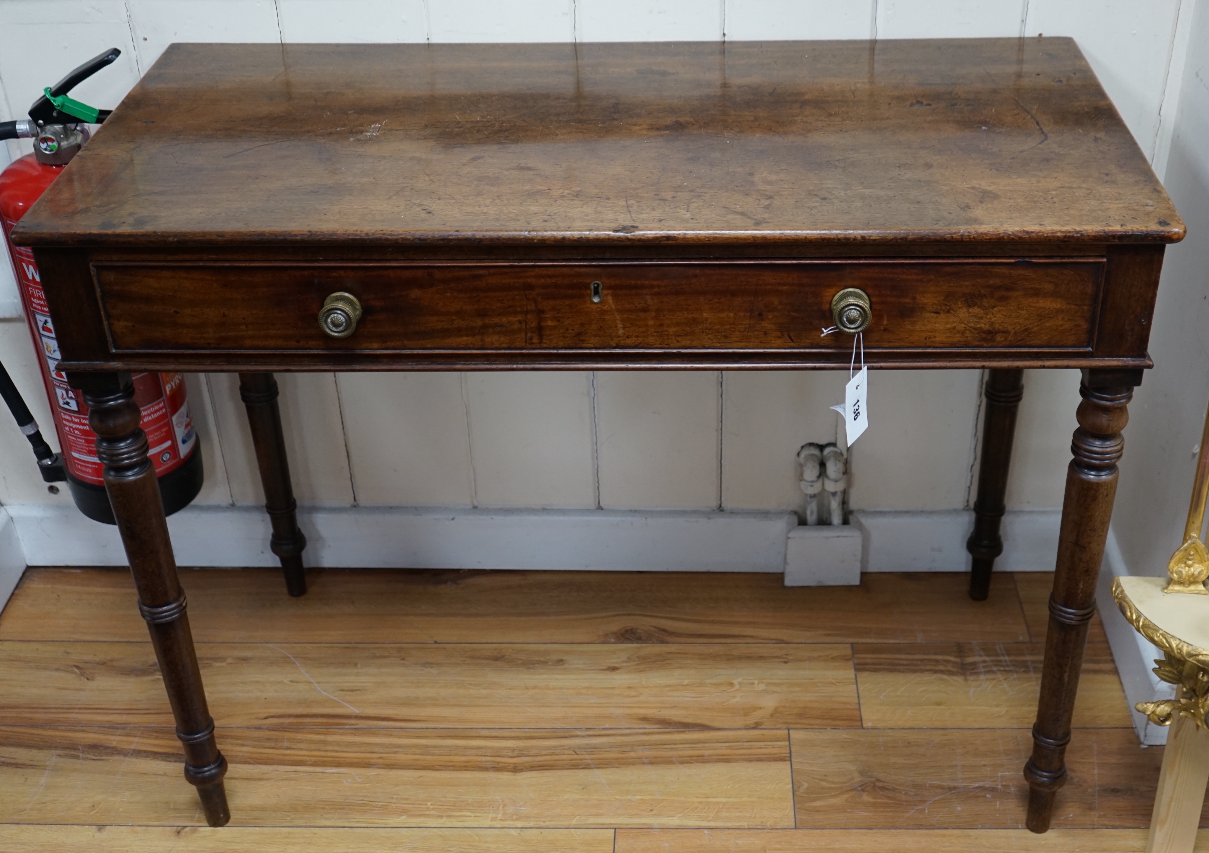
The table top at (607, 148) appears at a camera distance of 1.69 m.
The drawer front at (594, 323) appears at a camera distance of 1.61 m.
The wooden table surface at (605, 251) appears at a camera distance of 1.57 m.
